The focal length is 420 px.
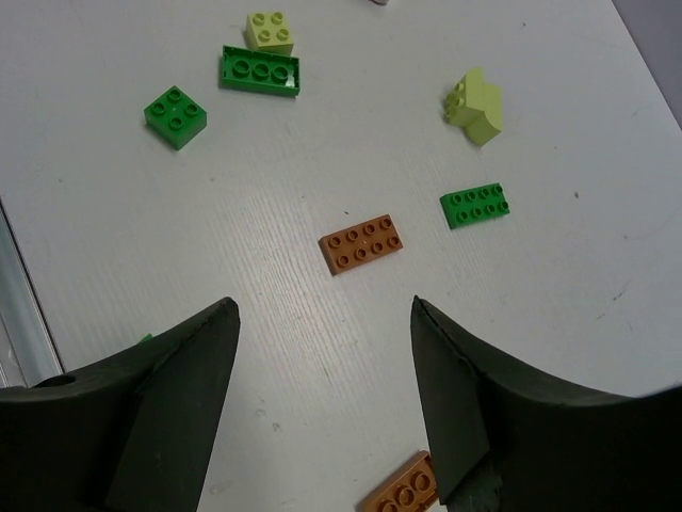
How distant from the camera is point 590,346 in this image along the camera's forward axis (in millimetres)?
399

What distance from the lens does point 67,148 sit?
0.972ft

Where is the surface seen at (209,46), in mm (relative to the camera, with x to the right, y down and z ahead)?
(-111, -181, 347)

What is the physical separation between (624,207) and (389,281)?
11.91 inches

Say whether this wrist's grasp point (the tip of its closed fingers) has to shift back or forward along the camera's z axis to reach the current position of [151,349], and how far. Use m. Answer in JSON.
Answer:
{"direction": "back", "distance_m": 0.054}

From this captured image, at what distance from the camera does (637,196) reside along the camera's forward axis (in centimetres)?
46.6

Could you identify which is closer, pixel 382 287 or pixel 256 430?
pixel 256 430

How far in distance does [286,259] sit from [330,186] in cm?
7.6

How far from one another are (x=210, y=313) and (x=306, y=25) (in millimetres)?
347

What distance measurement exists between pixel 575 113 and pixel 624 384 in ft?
0.963

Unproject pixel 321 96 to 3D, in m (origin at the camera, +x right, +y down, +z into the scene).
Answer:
(-0.018, -0.147, 0.369)

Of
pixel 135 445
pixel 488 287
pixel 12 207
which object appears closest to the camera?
pixel 135 445

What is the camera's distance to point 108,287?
0.284m

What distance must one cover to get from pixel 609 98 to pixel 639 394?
334 millimetres

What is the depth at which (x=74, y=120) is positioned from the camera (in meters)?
0.302

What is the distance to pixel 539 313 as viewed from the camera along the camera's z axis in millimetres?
389

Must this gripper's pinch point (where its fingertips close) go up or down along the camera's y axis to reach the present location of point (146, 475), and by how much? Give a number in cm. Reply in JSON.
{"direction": "down", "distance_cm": 2.5}

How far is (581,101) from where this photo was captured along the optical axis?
472mm

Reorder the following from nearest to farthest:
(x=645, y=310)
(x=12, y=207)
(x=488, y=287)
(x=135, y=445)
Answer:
(x=135, y=445), (x=12, y=207), (x=488, y=287), (x=645, y=310)

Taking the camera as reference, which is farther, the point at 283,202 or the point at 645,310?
the point at 645,310

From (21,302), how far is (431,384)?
27.8 centimetres

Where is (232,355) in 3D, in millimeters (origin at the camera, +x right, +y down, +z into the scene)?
(-37, 32, 142)

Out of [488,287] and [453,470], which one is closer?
[453,470]

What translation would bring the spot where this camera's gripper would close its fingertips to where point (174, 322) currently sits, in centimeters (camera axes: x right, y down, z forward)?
(-11.1, 2.6, 14.2)

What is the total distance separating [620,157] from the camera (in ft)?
1.549

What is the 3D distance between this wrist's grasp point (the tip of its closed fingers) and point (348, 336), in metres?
0.184

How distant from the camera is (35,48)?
0.305 meters
